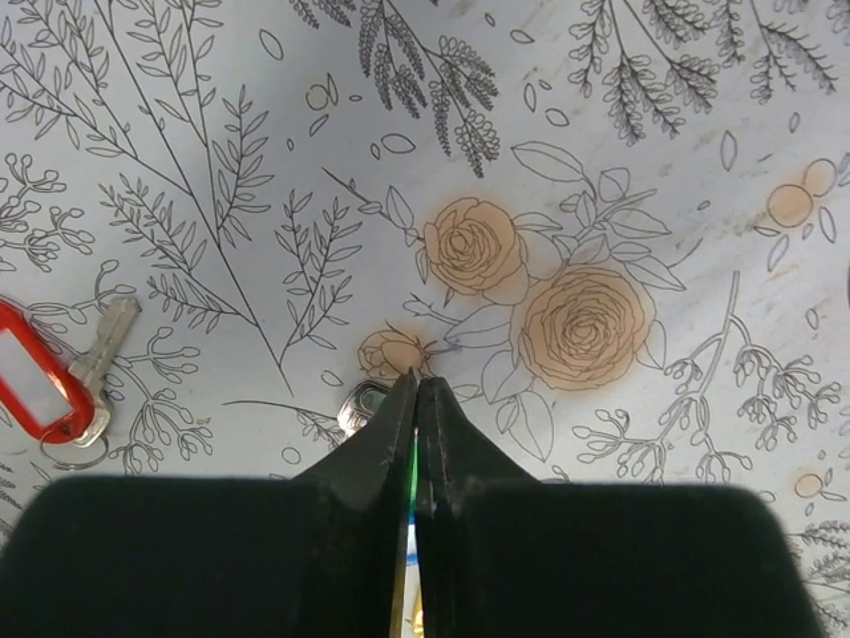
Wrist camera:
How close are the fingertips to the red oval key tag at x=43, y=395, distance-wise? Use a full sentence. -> The gap from the gripper tips to the red oval key tag at x=43, y=395 is around 114 millimetres.
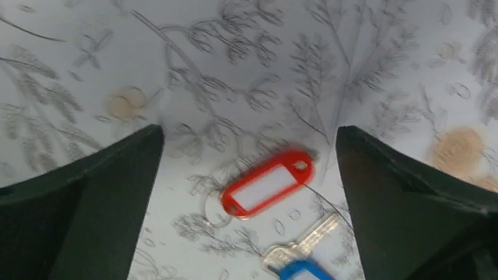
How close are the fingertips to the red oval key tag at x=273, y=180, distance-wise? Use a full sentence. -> The gap from the gripper tips to the red oval key tag at x=273, y=180 is around 32 millimetres.
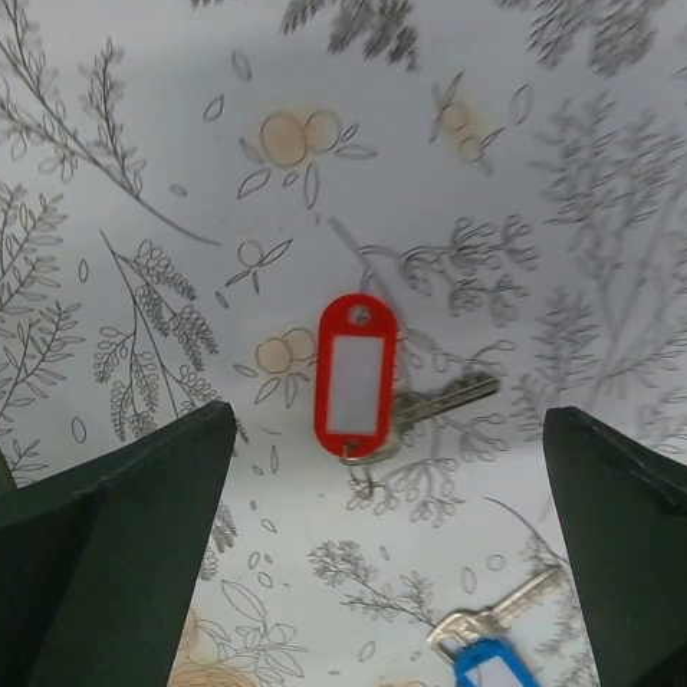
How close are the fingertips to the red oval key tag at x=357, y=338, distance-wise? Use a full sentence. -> The gap from the gripper tips to the red oval key tag at x=357, y=338 is around 24 millimetres.
